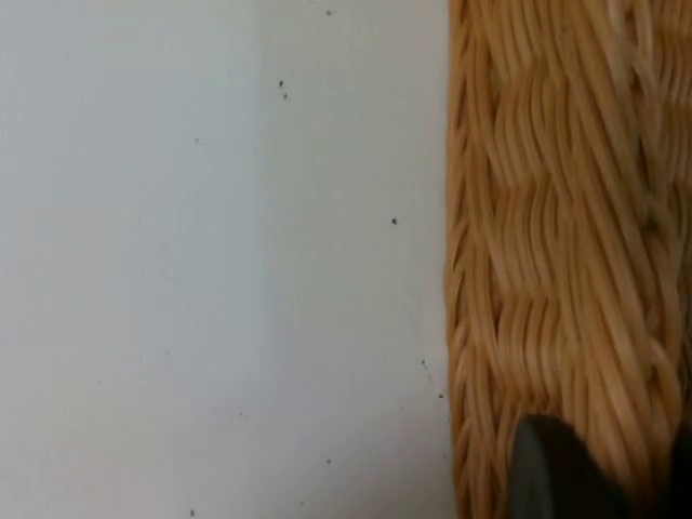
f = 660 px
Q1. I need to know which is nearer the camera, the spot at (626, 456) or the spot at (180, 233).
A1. The spot at (626, 456).

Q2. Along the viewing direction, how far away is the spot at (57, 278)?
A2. Approximately 126 mm.

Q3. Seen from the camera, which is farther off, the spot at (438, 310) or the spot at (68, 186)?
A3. The spot at (438, 310).

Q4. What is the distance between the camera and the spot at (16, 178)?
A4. Approximately 124 mm.

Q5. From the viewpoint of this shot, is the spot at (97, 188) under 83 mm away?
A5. Nope.

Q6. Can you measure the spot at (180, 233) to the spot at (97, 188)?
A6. Approximately 18 mm.

